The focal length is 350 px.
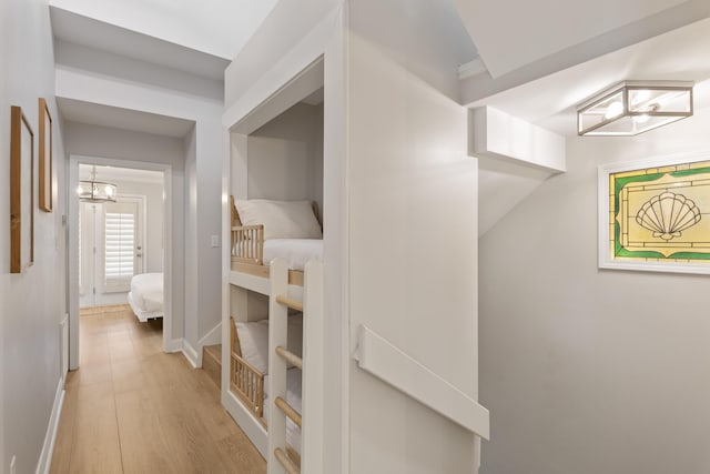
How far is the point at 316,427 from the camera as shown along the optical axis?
1392 mm

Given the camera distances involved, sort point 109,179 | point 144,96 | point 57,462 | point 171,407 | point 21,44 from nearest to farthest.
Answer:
point 21,44 < point 57,462 < point 171,407 < point 144,96 < point 109,179

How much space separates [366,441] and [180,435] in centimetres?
145

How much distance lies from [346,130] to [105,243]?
683 centimetres

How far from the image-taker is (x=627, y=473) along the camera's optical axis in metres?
2.10

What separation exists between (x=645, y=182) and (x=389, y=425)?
191 centimetres

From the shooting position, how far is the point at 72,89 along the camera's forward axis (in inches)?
104

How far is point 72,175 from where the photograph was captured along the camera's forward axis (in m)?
3.21

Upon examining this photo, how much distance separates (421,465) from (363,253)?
0.95 metres

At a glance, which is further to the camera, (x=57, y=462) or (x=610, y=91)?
(x=57, y=462)

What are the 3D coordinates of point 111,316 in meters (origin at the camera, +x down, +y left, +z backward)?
(1.23, 3.76, -5.41)

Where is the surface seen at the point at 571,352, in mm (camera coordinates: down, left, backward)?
(761, -1431, -2311)

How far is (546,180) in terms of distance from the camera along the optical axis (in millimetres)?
2369

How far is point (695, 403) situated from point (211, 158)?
3.78 meters

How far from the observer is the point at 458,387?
1627 mm

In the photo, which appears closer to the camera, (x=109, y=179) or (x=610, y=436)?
(x=610, y=436)

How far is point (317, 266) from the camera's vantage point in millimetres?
1387

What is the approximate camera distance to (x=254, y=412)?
208cm

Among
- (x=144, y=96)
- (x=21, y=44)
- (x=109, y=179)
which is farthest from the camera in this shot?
(x=109, y=179)

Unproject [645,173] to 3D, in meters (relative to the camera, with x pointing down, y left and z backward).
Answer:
(-0.35, -1.62, -1.96)

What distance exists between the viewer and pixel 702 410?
5.98ft

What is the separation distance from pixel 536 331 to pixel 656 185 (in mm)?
1165

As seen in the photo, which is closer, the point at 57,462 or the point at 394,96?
the point at 394,96
